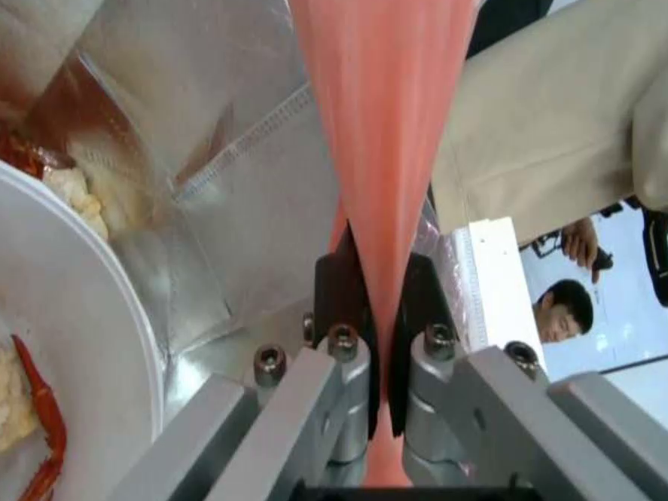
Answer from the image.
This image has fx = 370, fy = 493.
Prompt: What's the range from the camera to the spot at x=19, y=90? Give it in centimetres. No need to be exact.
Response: 27

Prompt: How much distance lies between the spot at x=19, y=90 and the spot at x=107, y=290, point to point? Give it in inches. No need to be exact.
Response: 5

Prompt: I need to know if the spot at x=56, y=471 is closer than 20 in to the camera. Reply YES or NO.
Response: YES

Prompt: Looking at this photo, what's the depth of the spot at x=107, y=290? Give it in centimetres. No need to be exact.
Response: 26

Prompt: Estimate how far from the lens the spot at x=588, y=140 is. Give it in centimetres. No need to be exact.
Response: 67

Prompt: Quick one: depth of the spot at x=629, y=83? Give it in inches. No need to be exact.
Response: 25

